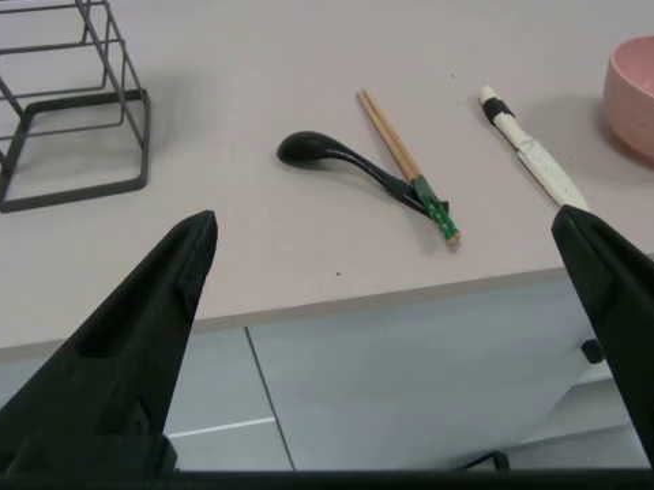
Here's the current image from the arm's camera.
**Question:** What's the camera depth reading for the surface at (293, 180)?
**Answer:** 38.7 centimetres

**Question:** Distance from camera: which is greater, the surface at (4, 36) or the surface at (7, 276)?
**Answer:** the surface at (4, 36)

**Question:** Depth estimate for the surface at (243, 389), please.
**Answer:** 40.4 centimetres

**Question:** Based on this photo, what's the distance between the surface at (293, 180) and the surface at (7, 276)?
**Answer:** 22.1 centimetres

